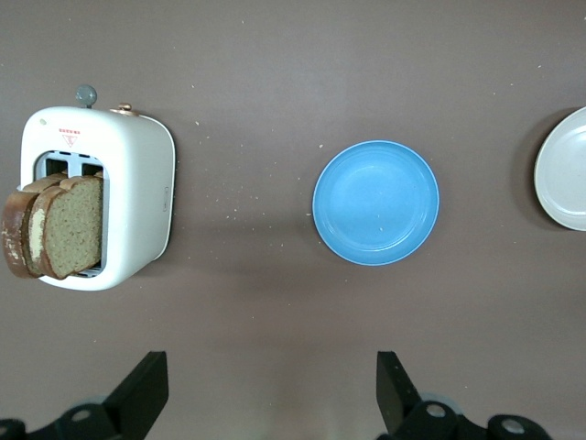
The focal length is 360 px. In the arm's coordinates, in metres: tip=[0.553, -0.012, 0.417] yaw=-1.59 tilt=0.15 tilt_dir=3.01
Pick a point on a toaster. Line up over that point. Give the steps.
Toaster: at (121, 142)
Spot straight below the gripper: (294, 199)
Error right in the image ≈ -0.194 m
Error up in the image ≈ 0.096 m
Image right, in the arm's axes = (cos(yaw), sin(yaw)) = (cos(-1.59), sin(-1.59)) = (-0.019, -1.000)
Image up, in the arm's axes = (-sin(yaw), cos(yaw)) = (1.000, -0.019)
Move = error right × image right + error up × image up = -0.194 × (-0.019, -1.000) + 0.096 × (1.000, -0.019) = (0.100, 0.192) m
Target = tip + move = (0.553, -0.012) + (0.100, 0.192) = (0.653, 0.180) m
Length of the move = √(0.100² + 0.192²) = 0.216 m
Lined up before the move (within 0.02 m)? 0.216 ≥ 0.02, so no
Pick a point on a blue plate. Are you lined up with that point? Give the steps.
Blue plate: at (377, 194)
Spot straight below the gripper: (294, 199)
Error right in the image ≈ 0.134 m
Error up in the image ≈ 0.007 m
Image right, in the arm's axes = (cos(yaw), sin(yaw)) = (cos(-1.59), sin(-1.59)) = (-0.019, -1.000)
Image up, in the arm's axes = (-sin(yaw), cos(yaw)) = (1.000, -0.019)
Move = error right × image right + error up × image up = 0.134 × (-0.019, -1.000) + 0.007 × (1.000, -0.019) = (0.004, -0.134) m
Target = tip + move = (0.553, -0.012) + (0.004, -0.134) = (0.557, -0.146) m
Length of the move = √(0.004² + (-0.134)²) = 0.134 m
Lined up (within 0.02 m)? 0.134 ≥ 0.02, so no
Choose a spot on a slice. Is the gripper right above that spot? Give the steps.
Slice: at (66, 215)
Spot straight below the gripper: (294, 199)
Error right in the image ≈ -0.240 m
Error up in the image ≈ 0.020 m (as if seen from straight overhead; perspective puts the point's pixel below the landing spot)
Image right, in the arm's axes = (cos(yaw), sin(yaw)) = (cos(-1.59), sin(-1.59)) = (-0.019, -1.000)
Image up, in the arm's axes = (-sin(yaw), cos(yaw)) = (1.000, -0.019)
Move = error right × image right + error up × image up = -0.240 × (-0.019, -1.000) + 0.020 × (1.000, -0.019) = (0.025, 0.240) m
Target = tip + move = (0.553, -0.012) + (0.025, 0.240) = (0.578, 0.228) m
Length of the move = √(0.025² + 0.240²) = 0.241 m
Lined up (within 0.02 m)? 0.241 ≥ 0.02, so no
